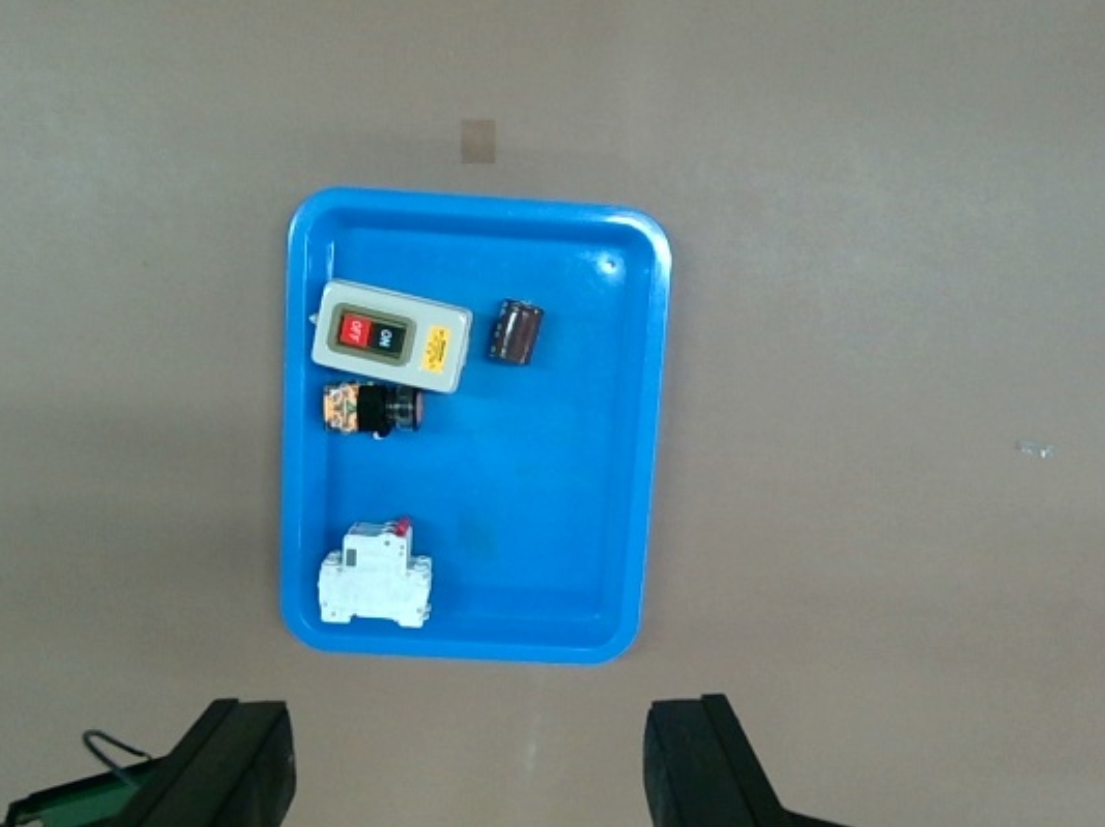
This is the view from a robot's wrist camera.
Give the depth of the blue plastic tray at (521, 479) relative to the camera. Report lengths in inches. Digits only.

23.8

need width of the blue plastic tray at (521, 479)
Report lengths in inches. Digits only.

10.3

